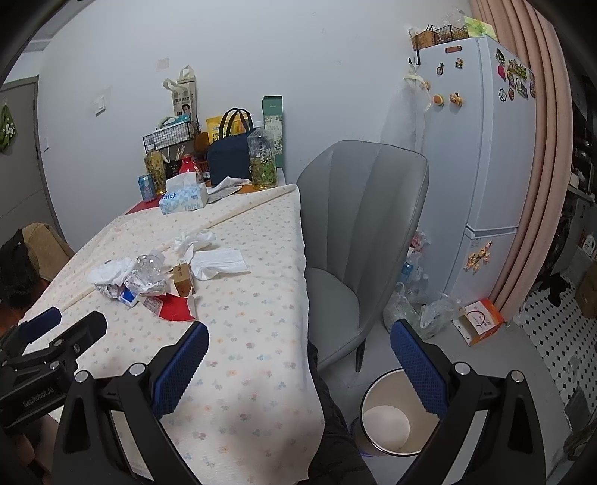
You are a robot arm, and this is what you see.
Depth of the surface at column 381, row 112 from the viewer in cm?
=> roughly 96.7 centimetres
I need to know which of the surface at column 403, row 387 and the surface at column 207, row 101 is farther from the camera.
=> the surface at column 207, row 101
Could you check if the surface at column 289, row 385 is closer to the camera than 29 centimetres?
=> yes
Find out if the surface at column 224, row 159 is farther than 44 centimetres from the camera
=> yes
How far off is the surface at column 487, row 216 from whoever took this picture in cm?
=> roughly 71.5 centimetres
What's the camera depth reading for the surface at column 469, row 147 in cm?
=> roughly 65.5 centimetres
